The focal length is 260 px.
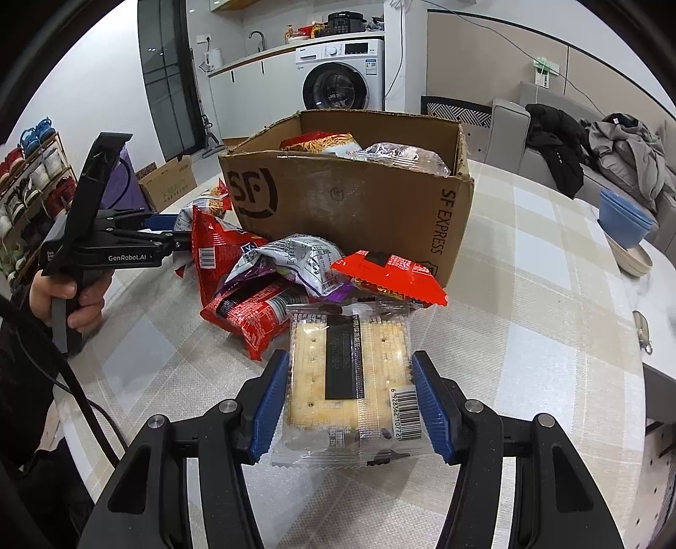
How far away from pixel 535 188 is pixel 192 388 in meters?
0.60

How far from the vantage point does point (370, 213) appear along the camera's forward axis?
7.40 inches

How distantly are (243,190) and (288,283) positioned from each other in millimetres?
104

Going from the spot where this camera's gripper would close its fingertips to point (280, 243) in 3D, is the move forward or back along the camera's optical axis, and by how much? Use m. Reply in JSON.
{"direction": "forward", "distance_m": 0.044}

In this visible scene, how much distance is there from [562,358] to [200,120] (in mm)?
3377

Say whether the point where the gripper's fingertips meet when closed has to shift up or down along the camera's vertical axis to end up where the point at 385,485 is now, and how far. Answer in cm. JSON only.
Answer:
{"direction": "down", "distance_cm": 8.2}

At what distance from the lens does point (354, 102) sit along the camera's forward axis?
146.9 centimetres

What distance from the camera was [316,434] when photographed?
0.328 feet

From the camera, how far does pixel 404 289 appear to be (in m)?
0.14

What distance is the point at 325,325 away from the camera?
0.431ft

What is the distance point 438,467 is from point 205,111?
3311 millimetres

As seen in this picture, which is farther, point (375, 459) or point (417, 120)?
point (417, 120)

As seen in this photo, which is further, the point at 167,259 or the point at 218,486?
the point at 167,259

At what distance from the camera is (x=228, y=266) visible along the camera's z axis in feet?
0.70

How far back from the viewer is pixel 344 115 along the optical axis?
27.4 centimetres

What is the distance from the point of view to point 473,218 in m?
0.30

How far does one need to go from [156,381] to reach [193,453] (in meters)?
0.17

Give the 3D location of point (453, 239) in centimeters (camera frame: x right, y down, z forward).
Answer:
(7.6, -3.9, 17.7)

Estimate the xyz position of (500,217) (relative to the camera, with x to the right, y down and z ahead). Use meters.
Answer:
(0.208, -0.104, 0.303)

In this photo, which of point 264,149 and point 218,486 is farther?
point 264,149

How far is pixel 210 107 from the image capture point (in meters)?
2.03

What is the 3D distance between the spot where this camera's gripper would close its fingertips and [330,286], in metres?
0.05

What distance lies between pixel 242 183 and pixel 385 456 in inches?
9.28

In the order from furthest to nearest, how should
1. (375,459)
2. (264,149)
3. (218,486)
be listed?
(264,149), (375,459), (218,486)

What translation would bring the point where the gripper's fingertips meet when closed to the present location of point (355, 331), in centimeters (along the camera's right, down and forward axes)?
(0.2, -1.7, 0.0)

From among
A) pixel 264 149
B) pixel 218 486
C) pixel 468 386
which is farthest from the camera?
pixel 264 149

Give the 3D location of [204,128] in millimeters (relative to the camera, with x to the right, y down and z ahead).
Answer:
(-1656, -1876, 2167)
